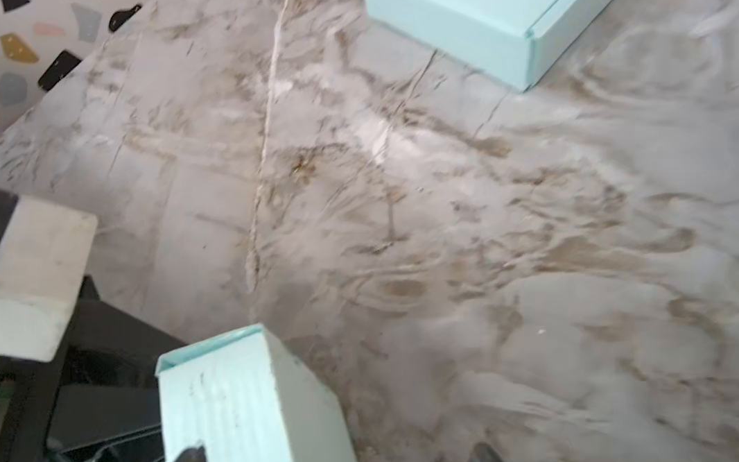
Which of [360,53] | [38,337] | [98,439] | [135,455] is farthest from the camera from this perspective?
[360,53]

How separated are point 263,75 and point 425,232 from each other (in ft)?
0.67

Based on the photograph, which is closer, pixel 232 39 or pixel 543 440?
pixel 543 440

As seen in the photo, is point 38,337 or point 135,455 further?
point 135,455

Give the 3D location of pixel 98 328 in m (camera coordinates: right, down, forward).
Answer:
(-0.107, 0.036, 0.179)

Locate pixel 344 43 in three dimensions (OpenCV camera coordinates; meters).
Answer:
(-0.021, -0.143, 0.370)

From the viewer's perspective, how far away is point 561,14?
0.875 feet

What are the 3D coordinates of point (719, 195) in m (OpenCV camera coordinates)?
(0.171, -0.017, 0.243)

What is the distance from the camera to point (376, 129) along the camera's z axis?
323 mm

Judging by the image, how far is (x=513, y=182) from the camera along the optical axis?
0.909 ft

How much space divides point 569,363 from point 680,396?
0.141ft

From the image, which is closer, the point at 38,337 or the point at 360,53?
the point at 38,337

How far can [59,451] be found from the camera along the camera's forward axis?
153mm

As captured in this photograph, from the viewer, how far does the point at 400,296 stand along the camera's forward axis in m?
0.27

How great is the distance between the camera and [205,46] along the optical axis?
0.43 meters

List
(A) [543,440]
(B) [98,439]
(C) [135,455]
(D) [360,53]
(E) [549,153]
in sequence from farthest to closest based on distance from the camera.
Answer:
(D) [360,53] > (E) [549,153] > (A) [543,440] > (C) [135,455] > (B) [98,439]

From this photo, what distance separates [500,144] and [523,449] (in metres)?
0.16

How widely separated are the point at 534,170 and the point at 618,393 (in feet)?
0.38

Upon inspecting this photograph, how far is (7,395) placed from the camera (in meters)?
0.15

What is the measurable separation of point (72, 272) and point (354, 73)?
0.895 ft

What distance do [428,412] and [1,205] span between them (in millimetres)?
196

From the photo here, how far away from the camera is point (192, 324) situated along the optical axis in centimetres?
29.9

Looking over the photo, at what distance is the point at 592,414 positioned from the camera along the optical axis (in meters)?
0.22
